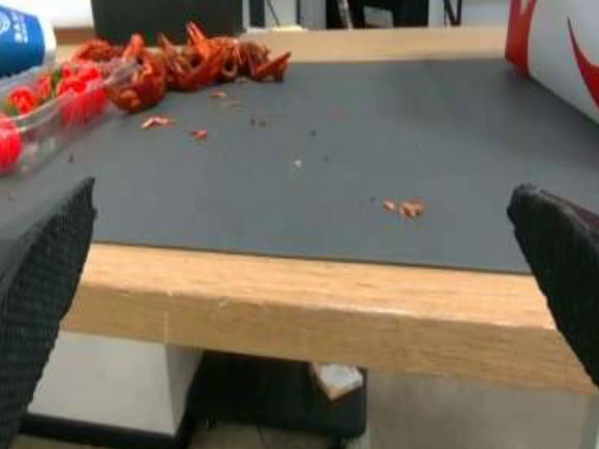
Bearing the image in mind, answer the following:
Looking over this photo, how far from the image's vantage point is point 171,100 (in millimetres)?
476

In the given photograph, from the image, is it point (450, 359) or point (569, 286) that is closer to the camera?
point (569, 286)

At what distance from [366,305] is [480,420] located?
3.886 feet

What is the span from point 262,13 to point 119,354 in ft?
2.758

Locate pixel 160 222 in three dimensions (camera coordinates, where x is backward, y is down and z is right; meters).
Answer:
(-0.276, -0.001, -0.077)

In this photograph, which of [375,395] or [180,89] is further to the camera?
[375,395]

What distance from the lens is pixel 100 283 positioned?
0.229m

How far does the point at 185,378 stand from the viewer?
122.1cm

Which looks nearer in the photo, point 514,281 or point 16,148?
point 514,281

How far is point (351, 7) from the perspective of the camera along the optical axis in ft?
8.754

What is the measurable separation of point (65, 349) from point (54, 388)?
0.100m

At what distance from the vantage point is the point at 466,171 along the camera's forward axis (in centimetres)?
31.4

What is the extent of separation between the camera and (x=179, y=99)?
48.2 cm

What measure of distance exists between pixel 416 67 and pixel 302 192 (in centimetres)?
30.1

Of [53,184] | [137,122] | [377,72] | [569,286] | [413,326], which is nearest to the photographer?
[569,286]

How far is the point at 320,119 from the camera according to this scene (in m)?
0.417

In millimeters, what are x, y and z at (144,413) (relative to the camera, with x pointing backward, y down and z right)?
(-1166, 328, -361)

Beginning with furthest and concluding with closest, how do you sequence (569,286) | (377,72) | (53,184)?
(377,72) > (53,184) > (569,286)

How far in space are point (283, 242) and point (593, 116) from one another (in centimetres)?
25.4

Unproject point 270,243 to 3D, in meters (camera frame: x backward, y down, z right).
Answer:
(-0.252, 0.007, -0.015)

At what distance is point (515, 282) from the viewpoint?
0.719ft

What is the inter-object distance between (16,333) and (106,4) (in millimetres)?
767

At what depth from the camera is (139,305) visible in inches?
8.98
